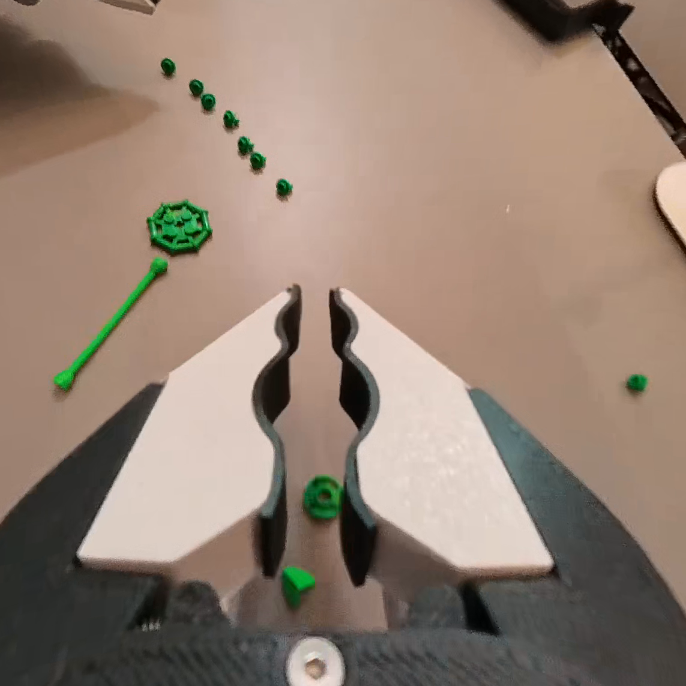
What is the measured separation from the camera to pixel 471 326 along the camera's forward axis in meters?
0.231

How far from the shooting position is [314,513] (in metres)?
0.183

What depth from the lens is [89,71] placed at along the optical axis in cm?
25.2

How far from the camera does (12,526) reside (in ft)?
0.217

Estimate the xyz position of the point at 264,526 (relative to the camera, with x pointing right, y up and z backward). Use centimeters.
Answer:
(-1.2, -2.7, -7.1)

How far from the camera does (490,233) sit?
10.04 inches

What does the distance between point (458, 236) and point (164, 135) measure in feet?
0.526

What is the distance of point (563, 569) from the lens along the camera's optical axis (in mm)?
66

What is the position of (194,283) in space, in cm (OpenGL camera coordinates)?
(-6.8, 2.7, -21.5)

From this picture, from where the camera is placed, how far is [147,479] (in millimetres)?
74

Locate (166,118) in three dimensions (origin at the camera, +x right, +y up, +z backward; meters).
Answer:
(-0.093, 0.119, -0.249)

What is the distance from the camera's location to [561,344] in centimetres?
23.6

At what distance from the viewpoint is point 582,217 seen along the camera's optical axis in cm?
27.0

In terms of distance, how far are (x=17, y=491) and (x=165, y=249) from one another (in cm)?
11.4
